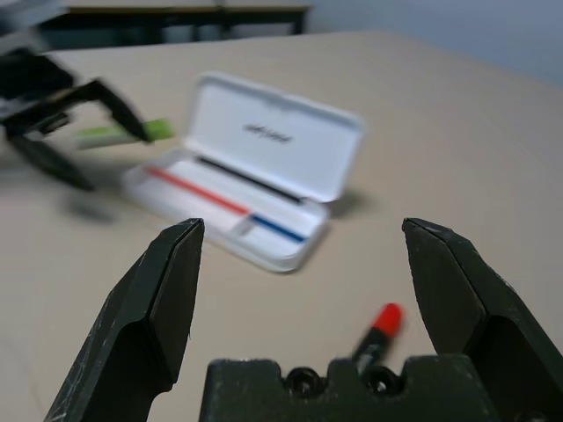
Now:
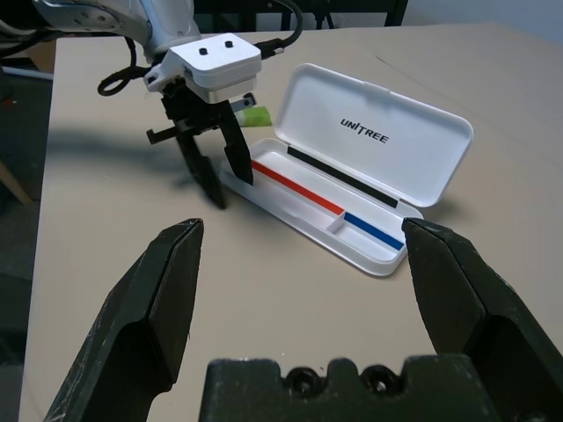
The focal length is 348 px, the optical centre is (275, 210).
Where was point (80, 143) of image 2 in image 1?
out of view
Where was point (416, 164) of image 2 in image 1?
[315, 162]
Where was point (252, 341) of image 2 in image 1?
hidden
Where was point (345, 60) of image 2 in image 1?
[250, 68]
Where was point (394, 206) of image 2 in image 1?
[299, 204]
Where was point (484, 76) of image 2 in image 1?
[377, 80]
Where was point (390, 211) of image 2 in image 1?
[296, 208]
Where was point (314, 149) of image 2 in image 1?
[220, 154]
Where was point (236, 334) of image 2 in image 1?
hidden
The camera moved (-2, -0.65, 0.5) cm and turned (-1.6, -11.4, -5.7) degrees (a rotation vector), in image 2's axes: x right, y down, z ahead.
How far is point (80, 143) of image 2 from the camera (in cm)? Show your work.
Match in image 1: out of view, so can't triangulate
Depth by eye ≈ 38.1 cm
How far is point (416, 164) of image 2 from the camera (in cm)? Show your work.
Match in image 1: (315, 162)
Lens distortion: small
With the camera's turn undone = (315, 162) rotated by (1.6, 11.4, 5.7) degrees = (393, 158)
Disparity in x = 393 − 416 = -23 px
Pixels from centre = 393 − 275 = 118 px
Depth = (focal length × move right − pixels from centre × move ahead) ÷ disparity = (348 × (-2) − 118 × 0.5) ÷ (-23) = (-696 − 59) ÷ (-23) = -755 ÷ (-23) = 32.8 cm
